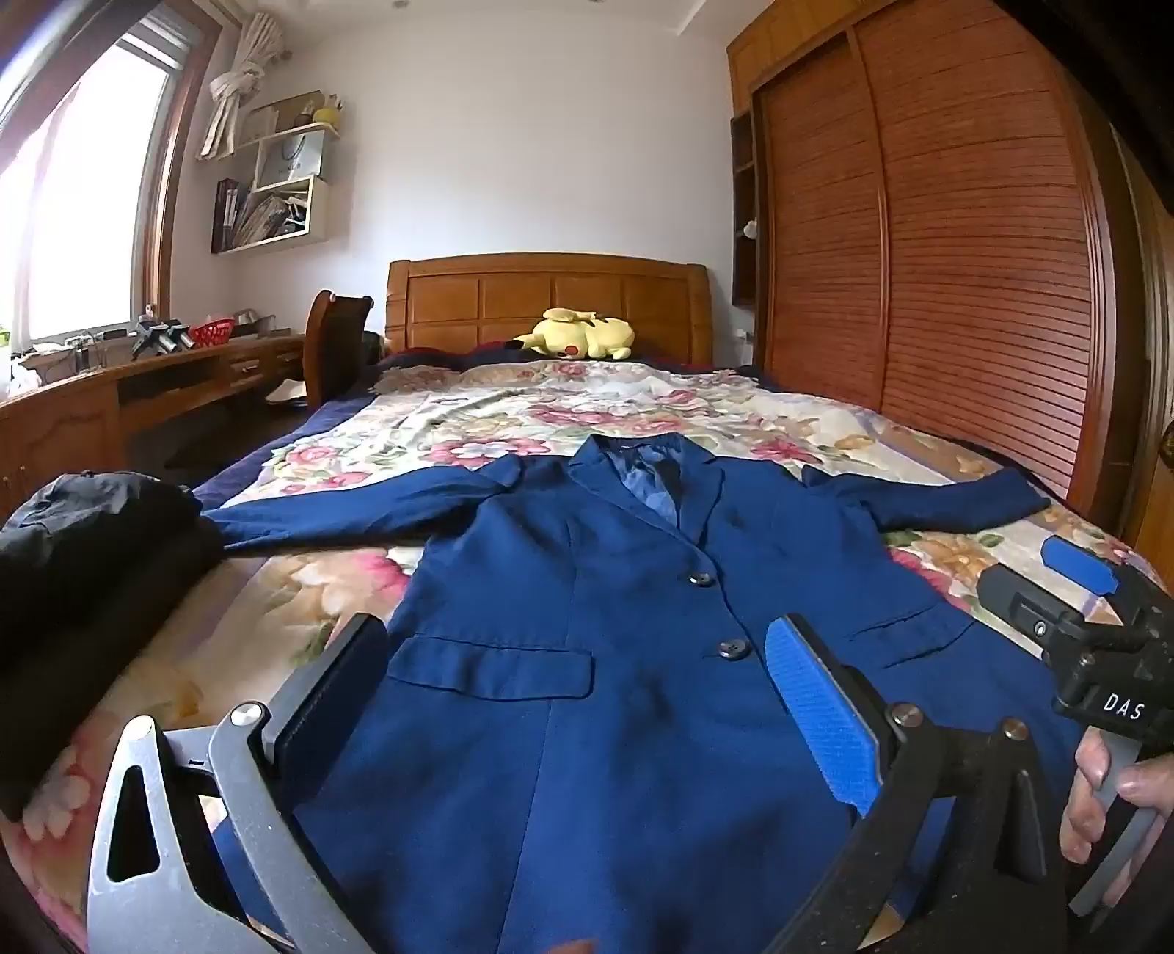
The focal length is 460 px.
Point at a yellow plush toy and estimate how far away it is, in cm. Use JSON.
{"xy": [564, 332], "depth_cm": 164.6}
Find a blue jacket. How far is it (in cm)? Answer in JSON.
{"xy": [572, 753], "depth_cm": 19.9}
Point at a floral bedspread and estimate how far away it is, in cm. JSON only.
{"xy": [254, 621], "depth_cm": 28.7}
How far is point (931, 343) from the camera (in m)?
0.82
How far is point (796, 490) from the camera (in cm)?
51.1
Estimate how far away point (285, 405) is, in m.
1.31
